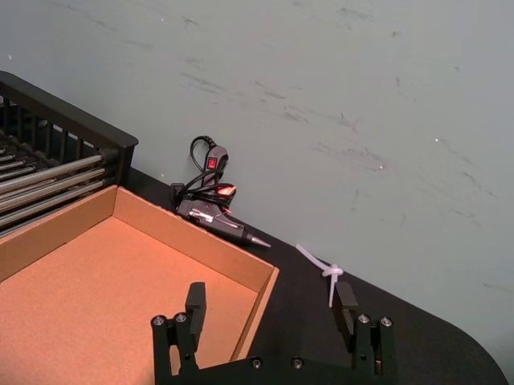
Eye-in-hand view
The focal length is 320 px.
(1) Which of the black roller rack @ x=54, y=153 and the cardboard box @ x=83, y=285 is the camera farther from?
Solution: The black roller rack.
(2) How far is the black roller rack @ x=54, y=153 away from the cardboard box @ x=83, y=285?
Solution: 19.7 centimetres.
